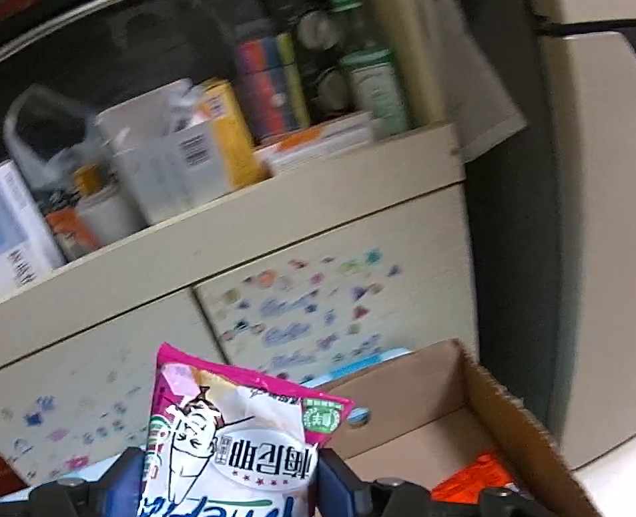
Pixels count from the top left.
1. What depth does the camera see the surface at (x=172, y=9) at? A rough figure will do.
401mm.
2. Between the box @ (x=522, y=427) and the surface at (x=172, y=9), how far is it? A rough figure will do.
Straight line: 439mm.
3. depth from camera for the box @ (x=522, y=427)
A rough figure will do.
I'd say 303mm.
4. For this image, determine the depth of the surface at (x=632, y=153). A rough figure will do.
It's 372mm away.
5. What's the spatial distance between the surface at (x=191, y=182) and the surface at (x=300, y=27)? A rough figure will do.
That's roughly 189mm.
